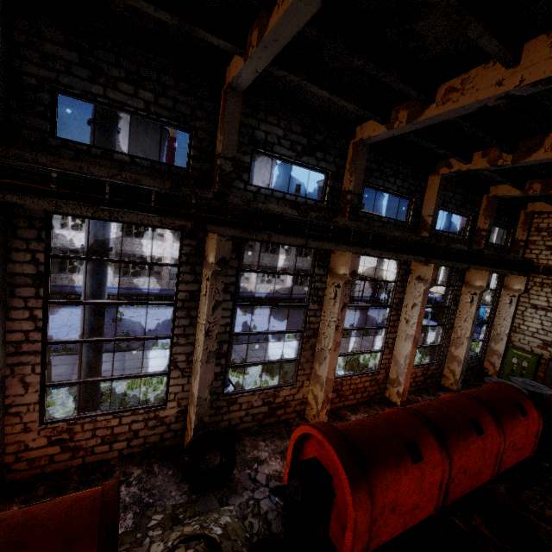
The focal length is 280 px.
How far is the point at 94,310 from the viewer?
7.57 metres

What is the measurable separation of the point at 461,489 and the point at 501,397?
155 inches

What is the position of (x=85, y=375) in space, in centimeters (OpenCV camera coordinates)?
(-534, 280, 775)

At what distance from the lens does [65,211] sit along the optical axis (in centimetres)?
534

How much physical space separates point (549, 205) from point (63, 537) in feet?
72.4

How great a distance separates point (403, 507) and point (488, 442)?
389 cm

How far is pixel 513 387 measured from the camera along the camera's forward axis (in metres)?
10.7

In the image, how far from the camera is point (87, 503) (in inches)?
167

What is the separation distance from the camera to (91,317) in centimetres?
757

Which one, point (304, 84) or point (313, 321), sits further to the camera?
point (313, 321)

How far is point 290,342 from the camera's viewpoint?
768 inches

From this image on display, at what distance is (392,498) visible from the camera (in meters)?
6.12

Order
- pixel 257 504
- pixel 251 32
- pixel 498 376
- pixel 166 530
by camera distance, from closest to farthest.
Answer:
pixel 251 32 → pixel 166 530 → pixel 257 504 → pixel 498 376

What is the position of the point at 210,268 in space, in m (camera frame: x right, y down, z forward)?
(-1.72, -0.19, 7.18)

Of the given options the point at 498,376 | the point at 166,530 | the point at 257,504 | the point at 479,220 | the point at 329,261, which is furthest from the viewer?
the point at 498,376

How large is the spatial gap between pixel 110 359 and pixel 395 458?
13.2m

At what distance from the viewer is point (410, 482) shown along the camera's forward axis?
6.45m

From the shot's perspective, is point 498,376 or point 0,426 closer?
point 0,426

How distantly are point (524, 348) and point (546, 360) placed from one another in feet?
3.34

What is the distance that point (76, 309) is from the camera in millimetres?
20234

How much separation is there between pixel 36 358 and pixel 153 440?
3.83 m

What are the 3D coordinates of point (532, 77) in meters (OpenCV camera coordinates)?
(4.82, -3.74, 5.19)
